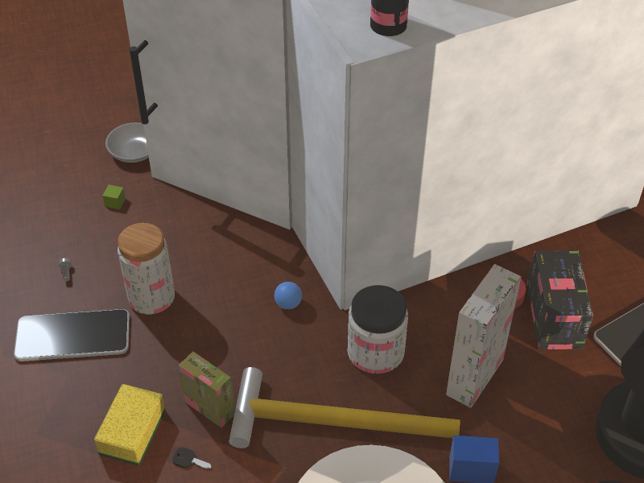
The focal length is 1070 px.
How far into the scene is the bowl at [128, 142], counting from the camera?
1.78 m

What's the camera depth reading for the spot at pixel [414, 240]?
1.50 m

Checking: how far is the jar at [146, 268] from my camera right now?
1.46 m

At what distance from the camera does the key at [187, 459] appear?
1.38 m

